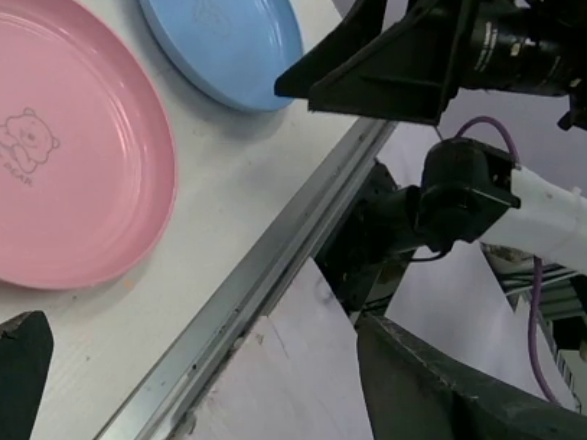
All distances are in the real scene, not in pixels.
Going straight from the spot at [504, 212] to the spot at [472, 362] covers 305 millimetres.
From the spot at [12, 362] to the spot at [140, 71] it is 326 millimetres.
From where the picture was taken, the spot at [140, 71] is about 408 millimetres away.
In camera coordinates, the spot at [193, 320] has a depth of 399 millimetres.
